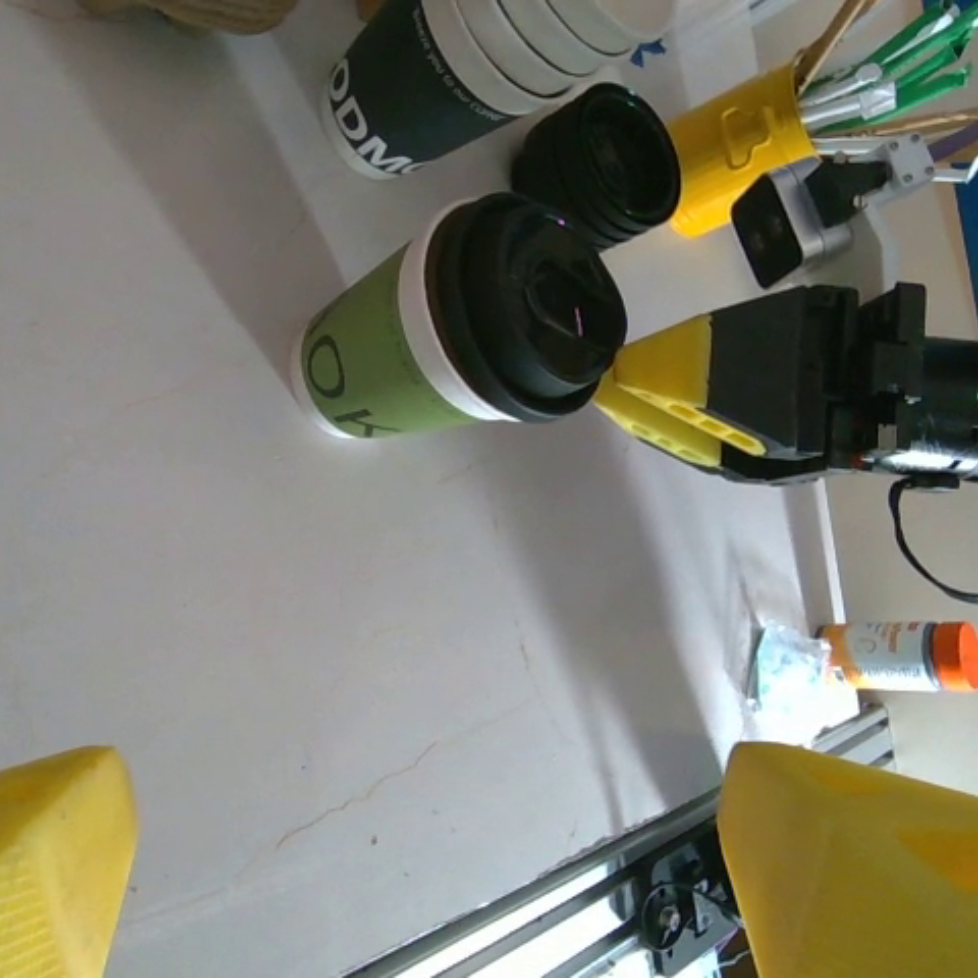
- Could you tell me the width of the cup at [490, 320]? A rough figure will do. Reply in plain English.
- 8 centimeters, roughly.
- Sanity check: how long is the cup at [490, 320] really? A rough figure will do. Reply in plain English.
- Roughly 13 centimeters at its longest.
- Along the viewing direction, how far away is the black lid at [530, 324]? A rough figure will do. Reply in plain English.
- Close to 29 centimeters.
